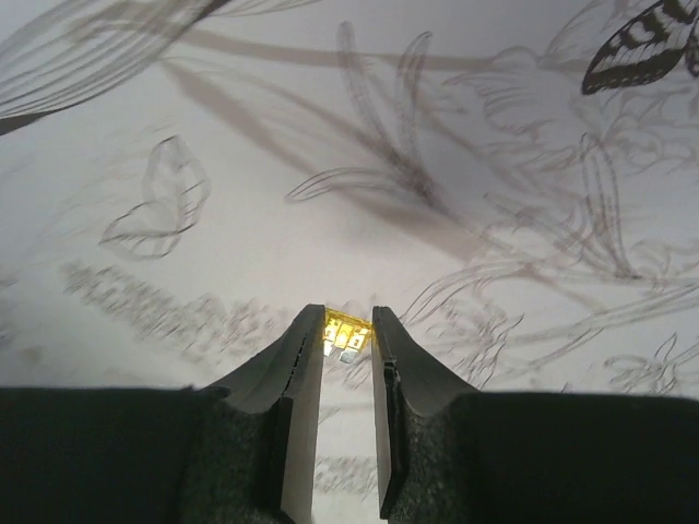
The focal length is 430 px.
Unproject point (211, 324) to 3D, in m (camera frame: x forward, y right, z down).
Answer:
(0.213, -0.070, 0.030)

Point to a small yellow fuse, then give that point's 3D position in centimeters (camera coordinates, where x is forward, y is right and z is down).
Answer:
[344, 334], at (15.6, -0.3, 2.5)

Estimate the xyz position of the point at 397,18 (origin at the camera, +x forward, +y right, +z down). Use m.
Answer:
(0.156, 0.016, -0.090)

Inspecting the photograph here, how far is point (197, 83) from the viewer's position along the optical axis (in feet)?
0.574

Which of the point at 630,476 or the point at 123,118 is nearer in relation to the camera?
the point at 630,476

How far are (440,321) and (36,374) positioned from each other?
8.99 inches

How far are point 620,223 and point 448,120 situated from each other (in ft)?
0.260

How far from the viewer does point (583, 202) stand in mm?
167

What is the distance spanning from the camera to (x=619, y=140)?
158 millimetres

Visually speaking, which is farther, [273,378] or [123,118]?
[123,118]

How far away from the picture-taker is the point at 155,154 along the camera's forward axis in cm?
18.8

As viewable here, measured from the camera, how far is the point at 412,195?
177 millimetres

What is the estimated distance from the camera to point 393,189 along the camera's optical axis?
177 millimetres

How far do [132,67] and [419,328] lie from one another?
0.166m

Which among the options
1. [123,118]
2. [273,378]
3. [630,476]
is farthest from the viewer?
[123,118]

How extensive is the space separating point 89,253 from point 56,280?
0.089 feet

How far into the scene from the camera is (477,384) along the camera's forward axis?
7.90 inches

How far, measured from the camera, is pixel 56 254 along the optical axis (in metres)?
0.213
